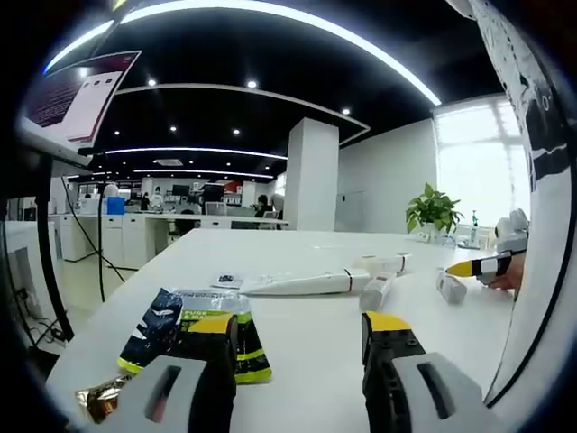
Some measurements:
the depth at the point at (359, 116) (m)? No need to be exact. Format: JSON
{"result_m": 2.8}
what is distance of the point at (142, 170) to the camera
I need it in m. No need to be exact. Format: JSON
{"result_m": 4.2}
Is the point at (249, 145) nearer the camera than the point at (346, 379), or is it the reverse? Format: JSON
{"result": "point at (346, 379)"}
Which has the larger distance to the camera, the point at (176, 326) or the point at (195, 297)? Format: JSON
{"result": "point at (195, 297)"}
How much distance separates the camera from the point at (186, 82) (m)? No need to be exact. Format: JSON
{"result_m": 1.7}
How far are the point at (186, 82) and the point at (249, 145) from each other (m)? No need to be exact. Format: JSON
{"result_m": 2.7}
